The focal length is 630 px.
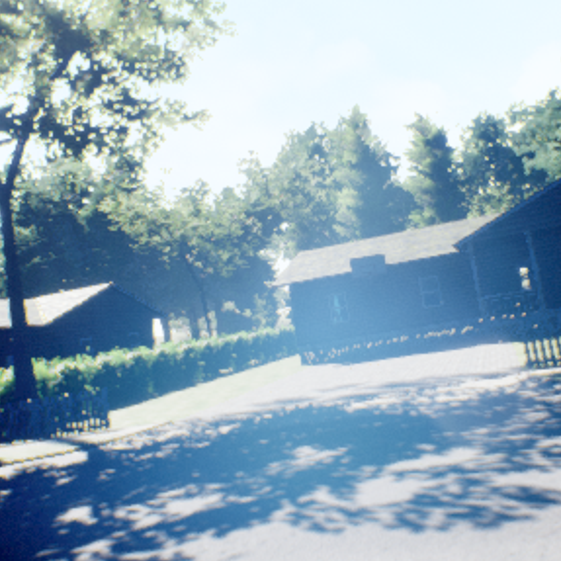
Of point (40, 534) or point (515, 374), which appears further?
point (515, 374)

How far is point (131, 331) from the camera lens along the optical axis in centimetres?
4221

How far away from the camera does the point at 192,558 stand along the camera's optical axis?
664 centimetres

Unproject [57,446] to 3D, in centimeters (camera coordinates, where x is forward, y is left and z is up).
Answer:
(1727, 570, -429)

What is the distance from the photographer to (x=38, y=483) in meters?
12.6

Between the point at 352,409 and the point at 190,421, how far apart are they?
230 inches

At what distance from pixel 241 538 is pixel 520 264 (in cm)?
3696

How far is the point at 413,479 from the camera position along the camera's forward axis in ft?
25.7

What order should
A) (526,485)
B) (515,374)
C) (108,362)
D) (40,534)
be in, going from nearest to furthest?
1. (526,485)
2. (40,534)
3. (515,374)
4. (108,362)

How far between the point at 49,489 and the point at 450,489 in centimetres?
770

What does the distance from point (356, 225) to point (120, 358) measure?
4017 cm

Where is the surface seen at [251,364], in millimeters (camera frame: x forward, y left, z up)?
(46520, 1897, -6036)

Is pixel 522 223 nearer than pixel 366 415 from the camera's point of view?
No

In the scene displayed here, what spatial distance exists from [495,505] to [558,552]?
1362 mm

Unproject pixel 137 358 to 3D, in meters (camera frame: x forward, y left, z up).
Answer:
(31.85, 6.82, -3.76)

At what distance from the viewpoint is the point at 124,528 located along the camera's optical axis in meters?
8.25

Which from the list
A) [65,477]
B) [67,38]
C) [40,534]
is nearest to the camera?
[40,534]

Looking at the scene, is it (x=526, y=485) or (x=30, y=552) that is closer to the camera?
(x=526, y=485)

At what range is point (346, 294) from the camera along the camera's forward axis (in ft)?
110

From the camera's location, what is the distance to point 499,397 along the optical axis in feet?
40.7

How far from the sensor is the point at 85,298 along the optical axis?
1481 inches

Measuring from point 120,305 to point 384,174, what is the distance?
36378 millimetres

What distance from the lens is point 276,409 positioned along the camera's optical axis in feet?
56.9
